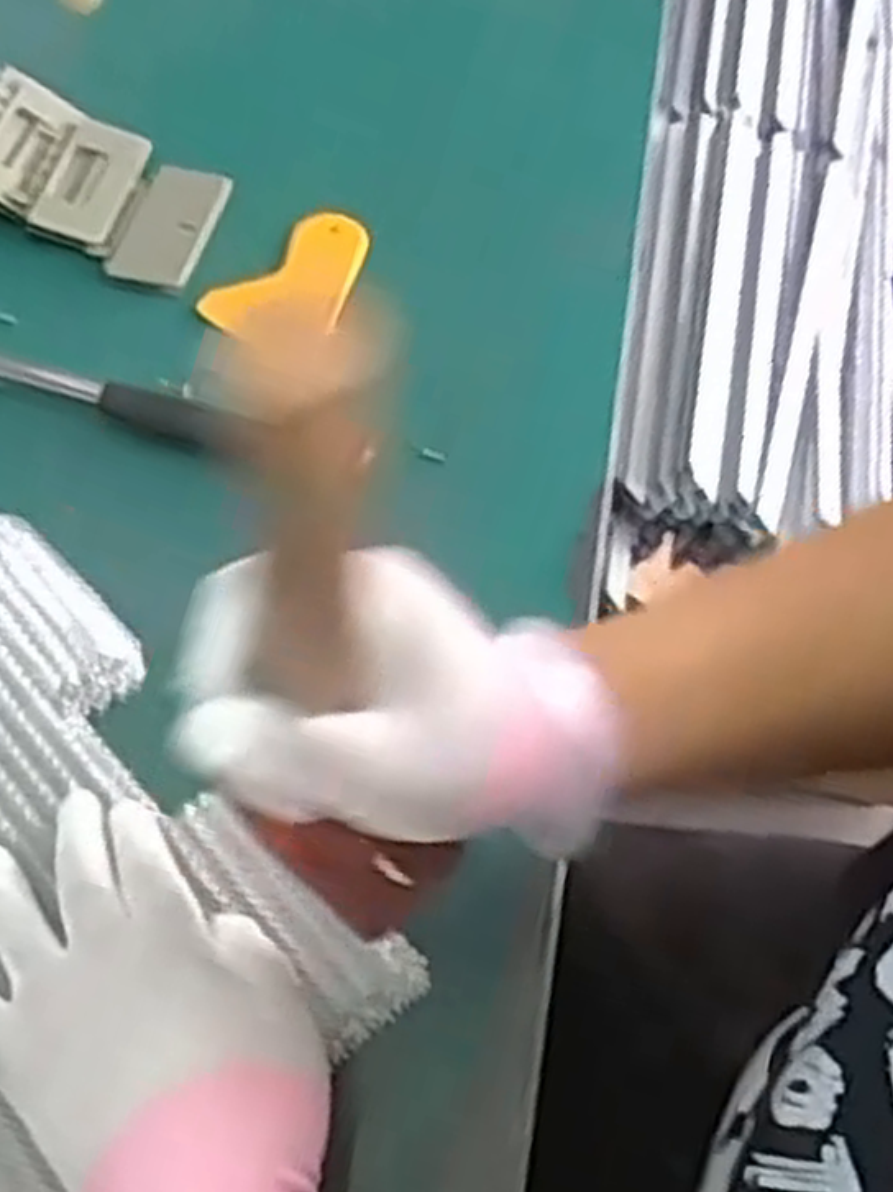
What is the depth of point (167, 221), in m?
0.68
